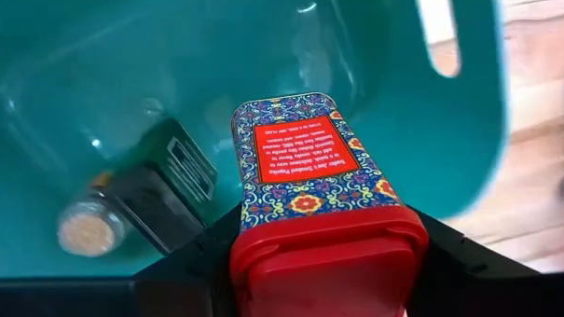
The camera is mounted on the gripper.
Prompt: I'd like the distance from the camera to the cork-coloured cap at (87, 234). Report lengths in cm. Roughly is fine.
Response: 18 cm

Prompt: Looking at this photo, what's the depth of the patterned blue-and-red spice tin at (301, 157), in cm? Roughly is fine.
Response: 9 cm

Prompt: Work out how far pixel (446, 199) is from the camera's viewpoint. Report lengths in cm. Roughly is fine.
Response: 16 cm

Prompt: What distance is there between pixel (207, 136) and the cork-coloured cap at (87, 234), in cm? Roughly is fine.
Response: 10 cm

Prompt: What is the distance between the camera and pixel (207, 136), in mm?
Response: 232 mm

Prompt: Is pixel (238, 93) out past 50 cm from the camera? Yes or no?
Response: No

